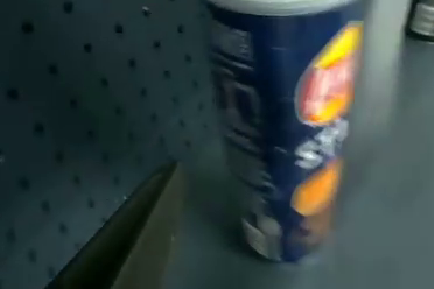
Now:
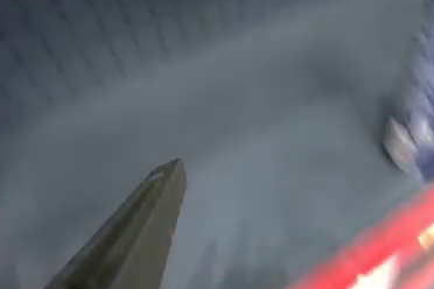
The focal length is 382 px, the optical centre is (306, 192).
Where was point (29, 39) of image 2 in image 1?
out of view
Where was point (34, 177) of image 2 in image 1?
out of view
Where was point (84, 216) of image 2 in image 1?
out of view
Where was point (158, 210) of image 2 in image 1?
on the gripper
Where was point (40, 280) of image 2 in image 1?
out of view
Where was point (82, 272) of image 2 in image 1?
on the gripper
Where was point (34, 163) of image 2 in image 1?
out of view
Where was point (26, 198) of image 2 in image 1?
out of view
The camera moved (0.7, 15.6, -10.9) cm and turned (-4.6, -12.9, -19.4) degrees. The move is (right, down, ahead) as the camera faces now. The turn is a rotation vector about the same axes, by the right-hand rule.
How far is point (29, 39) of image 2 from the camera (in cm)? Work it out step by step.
Same point in image 1: out of view, so can't triangulate
Depth ≈ 33.9 cm
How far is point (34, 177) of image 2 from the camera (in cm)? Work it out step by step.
Same point in image 1: out of view, so can't triangulate
Depth ≈ 33.4 cm
